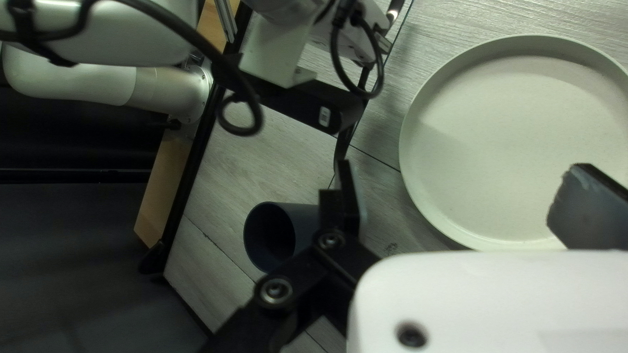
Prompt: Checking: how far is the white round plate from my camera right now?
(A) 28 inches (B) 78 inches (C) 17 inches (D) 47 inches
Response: C

